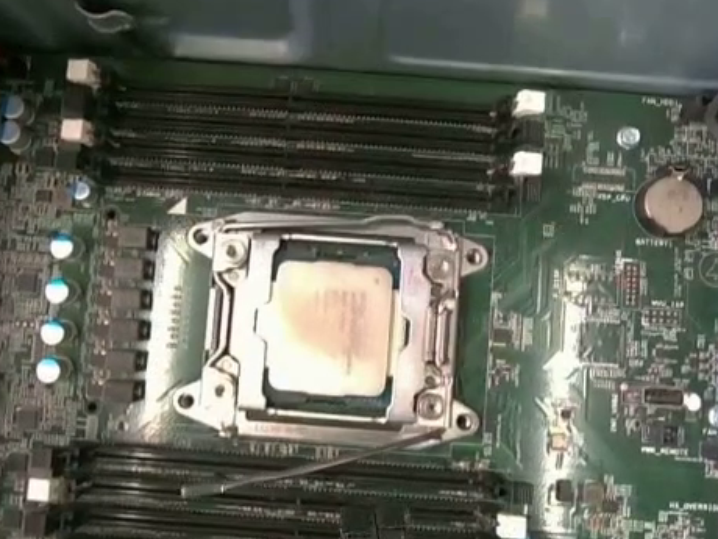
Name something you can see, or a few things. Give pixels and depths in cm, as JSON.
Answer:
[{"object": "closed cover", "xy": [434, 324], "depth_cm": 20.5}, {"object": "cpu", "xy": [331, 324], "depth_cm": 20.2}]

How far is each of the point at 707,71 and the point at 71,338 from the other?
0.230m

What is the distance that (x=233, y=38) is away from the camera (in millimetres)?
214

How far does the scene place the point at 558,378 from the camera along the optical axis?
0.694 ft

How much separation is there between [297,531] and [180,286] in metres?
0.091

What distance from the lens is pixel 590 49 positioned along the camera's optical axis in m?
0.202

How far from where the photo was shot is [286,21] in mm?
199

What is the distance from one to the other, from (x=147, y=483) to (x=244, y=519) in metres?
0.034

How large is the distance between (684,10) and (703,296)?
0.312 feet

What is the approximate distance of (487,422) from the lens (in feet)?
0.685

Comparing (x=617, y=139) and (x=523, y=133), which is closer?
(x=523, y=133)

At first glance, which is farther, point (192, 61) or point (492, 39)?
point (192, 61)

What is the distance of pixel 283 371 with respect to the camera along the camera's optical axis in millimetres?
201

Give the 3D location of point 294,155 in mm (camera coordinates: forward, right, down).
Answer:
(214, -22, -39)

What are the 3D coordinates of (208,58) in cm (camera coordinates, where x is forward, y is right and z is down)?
(22.1, -5.4, -7.5)

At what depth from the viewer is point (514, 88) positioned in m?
0.221

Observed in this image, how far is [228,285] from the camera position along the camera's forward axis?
206 mm
